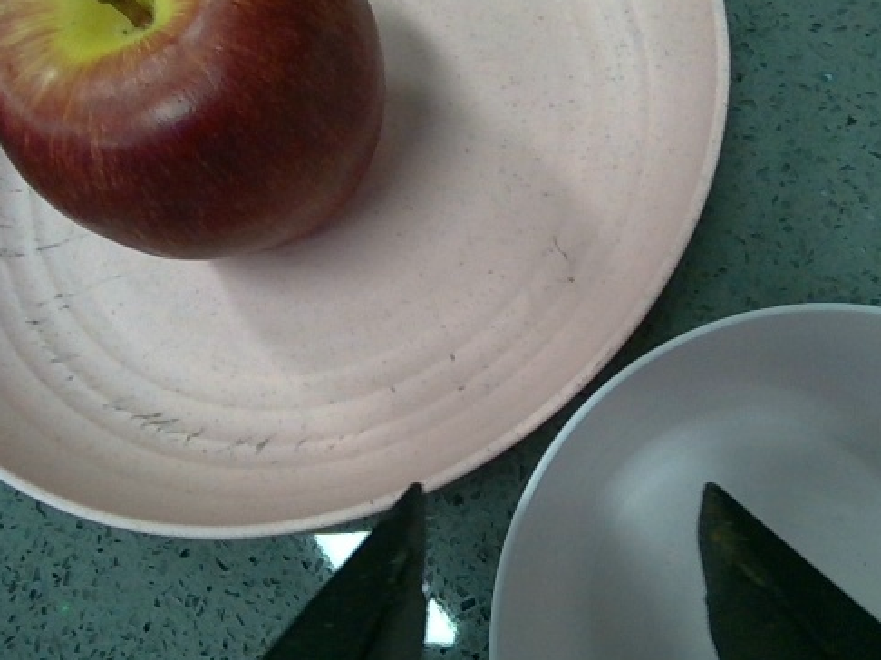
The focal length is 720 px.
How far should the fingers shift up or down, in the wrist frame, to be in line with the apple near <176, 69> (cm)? 4.9 centimeters up
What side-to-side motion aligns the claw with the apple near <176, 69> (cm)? 6.1 centimeters left
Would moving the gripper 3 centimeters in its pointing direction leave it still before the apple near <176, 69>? yes
